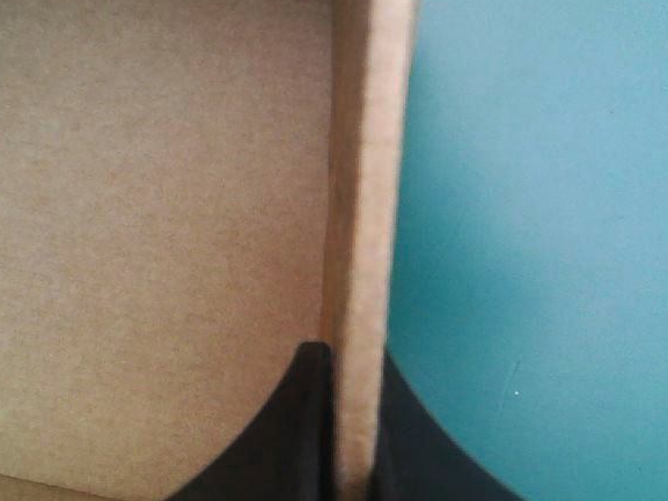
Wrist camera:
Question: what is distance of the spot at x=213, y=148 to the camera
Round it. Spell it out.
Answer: seven inches

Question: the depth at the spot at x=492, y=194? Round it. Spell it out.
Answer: eight inches

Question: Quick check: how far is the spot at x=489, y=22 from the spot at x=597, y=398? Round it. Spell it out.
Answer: five inches

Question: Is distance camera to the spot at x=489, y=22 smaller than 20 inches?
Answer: yes

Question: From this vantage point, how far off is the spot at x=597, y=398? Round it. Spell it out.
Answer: eight inches

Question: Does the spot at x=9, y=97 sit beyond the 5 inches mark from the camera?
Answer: yes

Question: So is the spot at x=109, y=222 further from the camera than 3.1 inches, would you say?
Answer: yes

